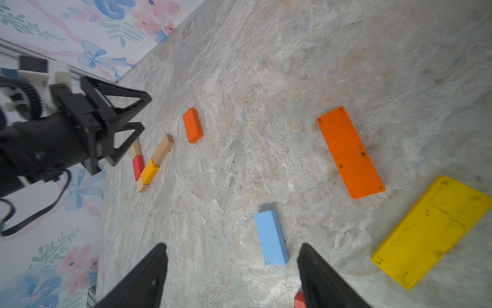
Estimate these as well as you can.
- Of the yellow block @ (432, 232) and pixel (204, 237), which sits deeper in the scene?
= pixel (204, 237)
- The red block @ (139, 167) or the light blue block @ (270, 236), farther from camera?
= red block
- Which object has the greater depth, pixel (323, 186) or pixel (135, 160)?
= pixel (135, 160)
